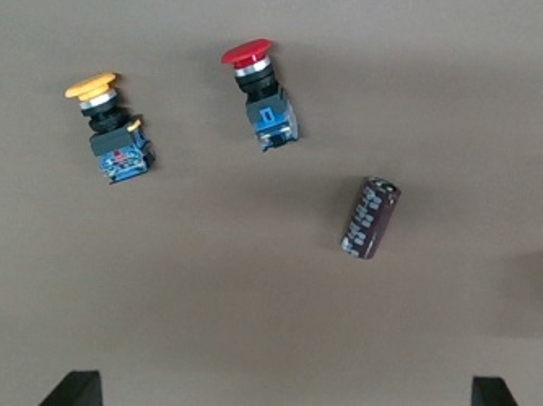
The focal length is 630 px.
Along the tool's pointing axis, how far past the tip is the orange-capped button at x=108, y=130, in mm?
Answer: 325
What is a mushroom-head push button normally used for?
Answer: Being pressed to operate or stop a machine.
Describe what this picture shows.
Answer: Two mushroom-head push buttons with blue bases and a dark cylindrical component lie on a plain greyish-beige surface, with two dark gripper tips at the bottom edge.
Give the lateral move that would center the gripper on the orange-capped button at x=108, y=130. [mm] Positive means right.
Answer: -159
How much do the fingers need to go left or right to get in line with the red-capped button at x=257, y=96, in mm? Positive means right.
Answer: -43
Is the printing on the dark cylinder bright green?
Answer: No, it's pale white or light blue.
